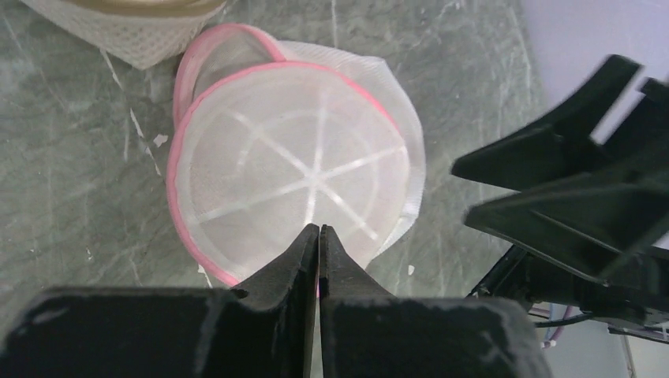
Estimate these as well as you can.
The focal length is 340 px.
Can you tell if the surface at (444,272) is closer to the camera than the surface at (252,94)?

No.

Next: the surface at (423,81) or the surface at (250,20), which is closer to the camera?

The surface at (250,20).

Which sits further from the lens, the surface at (453,241) or the surface at (339,148)?

The surface at (453,241).

What's the depth of the surface at (40,92) in this frame? Report lengths in mm. No need to be exact.

~175 mm.

Distance, the surface at (250,20) to the surface at (252,94)? Report lengths in mm. No need to be exact.

~86 mm.

